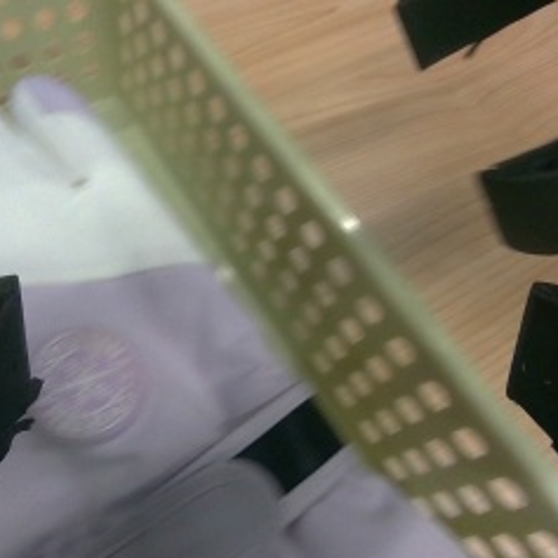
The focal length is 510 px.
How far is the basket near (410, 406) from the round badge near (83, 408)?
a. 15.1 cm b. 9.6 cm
b.
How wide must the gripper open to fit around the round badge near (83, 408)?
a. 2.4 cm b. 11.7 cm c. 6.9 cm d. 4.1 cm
a.
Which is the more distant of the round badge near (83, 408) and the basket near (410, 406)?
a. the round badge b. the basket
b.
